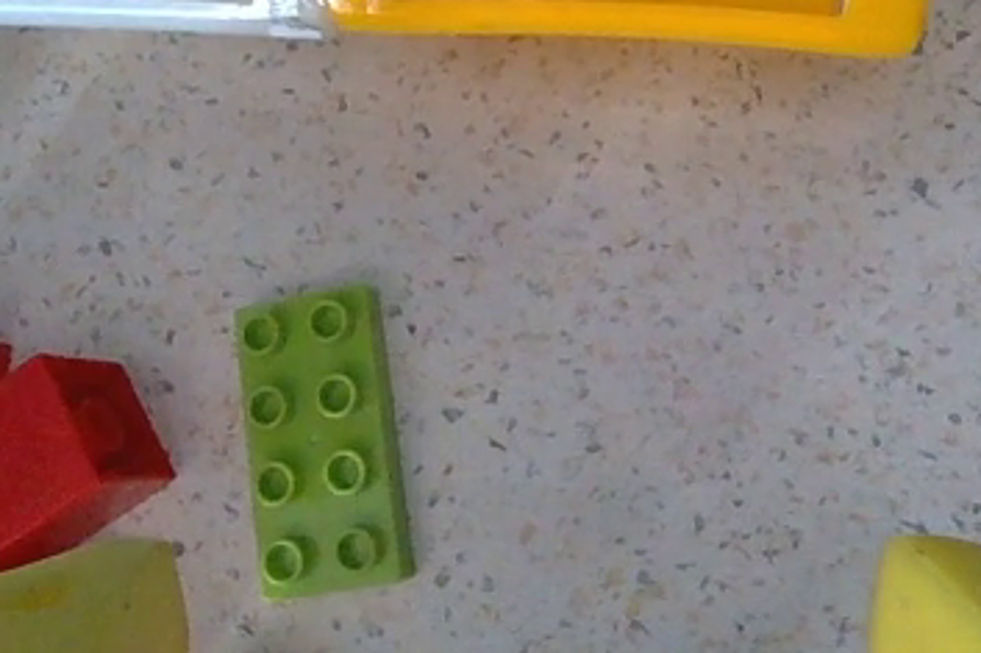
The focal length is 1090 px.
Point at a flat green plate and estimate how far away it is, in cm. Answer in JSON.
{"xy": [323, 440], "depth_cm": 23.2}
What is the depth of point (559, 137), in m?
0.247
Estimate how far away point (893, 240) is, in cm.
22.6
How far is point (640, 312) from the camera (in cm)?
23.5
